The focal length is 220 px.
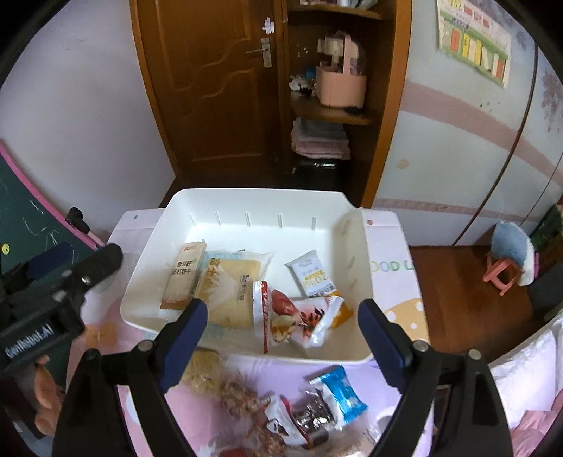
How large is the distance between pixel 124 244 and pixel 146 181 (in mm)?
1007

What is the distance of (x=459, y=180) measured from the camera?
713 mm

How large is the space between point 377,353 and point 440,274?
1.323m

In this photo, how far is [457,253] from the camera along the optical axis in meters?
1.100

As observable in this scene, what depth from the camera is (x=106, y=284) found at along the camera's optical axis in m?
0.328

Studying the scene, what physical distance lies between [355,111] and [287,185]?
2.678ft

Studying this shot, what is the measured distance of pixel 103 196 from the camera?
0.797 metres

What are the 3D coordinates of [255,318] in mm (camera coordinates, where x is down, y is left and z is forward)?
(91, 32, 243)

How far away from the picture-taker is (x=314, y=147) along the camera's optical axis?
0.946 meters

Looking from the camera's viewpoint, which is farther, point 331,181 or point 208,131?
point 208,131

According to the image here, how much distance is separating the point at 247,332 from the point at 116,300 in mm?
273

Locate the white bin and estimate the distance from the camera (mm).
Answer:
(355,267), 291 mm

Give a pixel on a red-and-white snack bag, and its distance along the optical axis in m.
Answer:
[292, 316], 0.232 m

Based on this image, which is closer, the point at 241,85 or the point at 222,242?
the point at 222,242

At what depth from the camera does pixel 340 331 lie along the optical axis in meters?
0.271

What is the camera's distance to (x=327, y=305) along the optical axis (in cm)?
25.5

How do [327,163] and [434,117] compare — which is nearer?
[434,117]

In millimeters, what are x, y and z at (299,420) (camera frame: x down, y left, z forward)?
(214, -21, 192)

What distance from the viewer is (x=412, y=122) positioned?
0.559 m
